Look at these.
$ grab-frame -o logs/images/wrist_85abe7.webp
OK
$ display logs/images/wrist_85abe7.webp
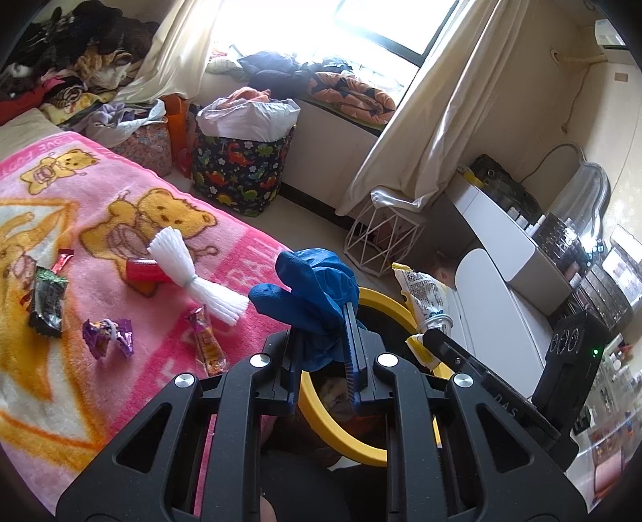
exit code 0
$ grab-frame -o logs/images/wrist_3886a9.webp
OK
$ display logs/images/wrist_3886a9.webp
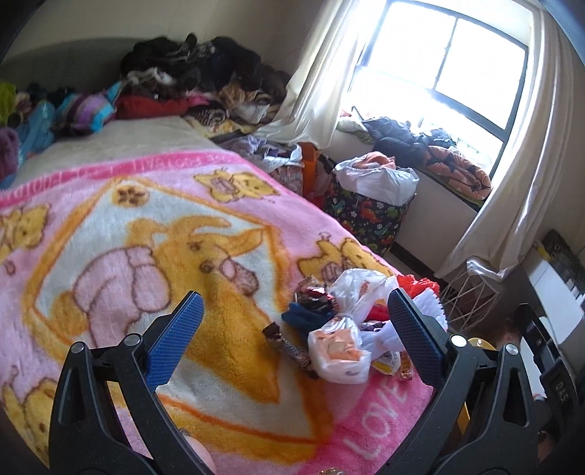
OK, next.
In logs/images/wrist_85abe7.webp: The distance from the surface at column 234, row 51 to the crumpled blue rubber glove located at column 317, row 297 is 2169 millimetres.
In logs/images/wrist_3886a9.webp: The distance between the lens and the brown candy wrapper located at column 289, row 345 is 232 millimetres.
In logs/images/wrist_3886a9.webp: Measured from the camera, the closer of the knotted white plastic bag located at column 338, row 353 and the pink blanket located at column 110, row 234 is the knotted white plastic bag.
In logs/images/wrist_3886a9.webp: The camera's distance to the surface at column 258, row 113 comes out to 1522 millimetres.
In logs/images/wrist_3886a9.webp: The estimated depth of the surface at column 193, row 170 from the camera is 586 millimetres.
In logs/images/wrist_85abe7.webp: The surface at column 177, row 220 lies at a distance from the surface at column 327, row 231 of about 1235 millimetres.
